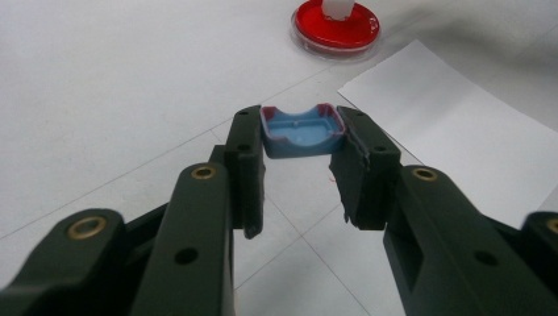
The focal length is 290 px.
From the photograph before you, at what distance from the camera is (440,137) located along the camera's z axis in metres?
0.202

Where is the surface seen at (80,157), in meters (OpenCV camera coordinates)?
(-0.121, -0.001, 0.173)

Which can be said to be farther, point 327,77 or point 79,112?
point 327,77

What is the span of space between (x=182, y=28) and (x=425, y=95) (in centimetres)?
21.6

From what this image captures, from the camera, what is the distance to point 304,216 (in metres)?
0.162

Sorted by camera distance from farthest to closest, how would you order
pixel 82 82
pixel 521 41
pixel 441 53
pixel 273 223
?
1. pixel 521 41
2. pixel 441 53
3. pixel 82 82
4. pixel 273 223

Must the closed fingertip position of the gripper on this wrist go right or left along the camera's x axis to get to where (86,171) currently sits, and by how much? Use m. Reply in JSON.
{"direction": "left", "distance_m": 0.119}

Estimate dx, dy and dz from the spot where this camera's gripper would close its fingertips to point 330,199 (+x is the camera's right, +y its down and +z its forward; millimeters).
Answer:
(26, 29, 61)

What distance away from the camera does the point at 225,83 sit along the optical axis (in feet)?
0.717

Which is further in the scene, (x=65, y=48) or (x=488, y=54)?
(x=488, y=54)

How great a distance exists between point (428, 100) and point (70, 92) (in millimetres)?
266

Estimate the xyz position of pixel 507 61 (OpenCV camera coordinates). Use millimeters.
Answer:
(210, -89, 261)

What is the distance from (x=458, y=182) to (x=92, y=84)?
0.861ft

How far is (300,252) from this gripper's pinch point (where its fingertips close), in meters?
0.070

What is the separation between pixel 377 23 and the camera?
0.833 feet

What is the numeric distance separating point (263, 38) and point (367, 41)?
0.090 meters

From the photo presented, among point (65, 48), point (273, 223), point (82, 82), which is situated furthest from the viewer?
point (65, 48)

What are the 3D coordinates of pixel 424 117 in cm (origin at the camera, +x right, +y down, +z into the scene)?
(10.8, -3.0, 21.2)

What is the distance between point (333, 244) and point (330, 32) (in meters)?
0.180

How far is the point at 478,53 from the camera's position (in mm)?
265

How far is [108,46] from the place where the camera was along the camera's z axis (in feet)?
0.767

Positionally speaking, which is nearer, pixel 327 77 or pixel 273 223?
pixel 273 223

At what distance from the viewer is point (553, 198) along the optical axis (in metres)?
0.180

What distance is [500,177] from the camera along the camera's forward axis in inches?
7.34

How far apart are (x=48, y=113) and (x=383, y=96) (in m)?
0.239

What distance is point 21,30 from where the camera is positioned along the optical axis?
0.236 m

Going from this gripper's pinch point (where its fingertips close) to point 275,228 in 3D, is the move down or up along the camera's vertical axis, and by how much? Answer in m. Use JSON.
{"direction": "down", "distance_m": 0.043}
